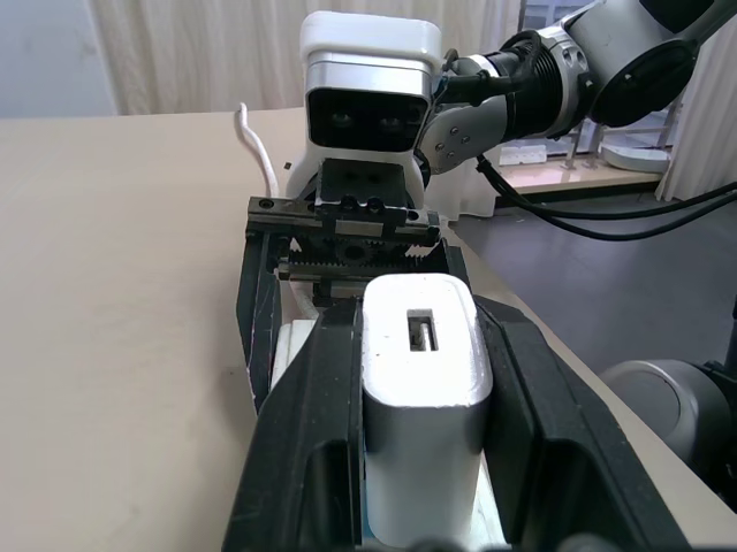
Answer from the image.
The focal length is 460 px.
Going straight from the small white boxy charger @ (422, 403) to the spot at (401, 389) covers 0.4 cm.
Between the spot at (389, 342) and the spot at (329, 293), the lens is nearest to the spot at (389, 342).
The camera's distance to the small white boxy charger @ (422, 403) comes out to 7.1 cm.
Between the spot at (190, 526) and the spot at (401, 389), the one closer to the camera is the spot at (401, 389).
